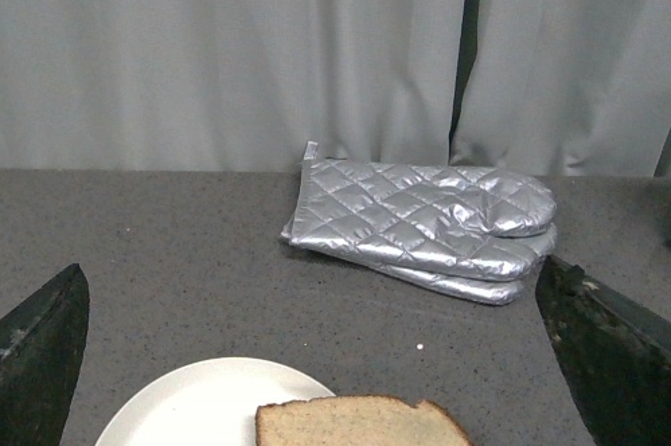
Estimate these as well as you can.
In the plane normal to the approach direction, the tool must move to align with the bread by 46mm right and 245mm down.
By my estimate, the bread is 336mm from the camera.
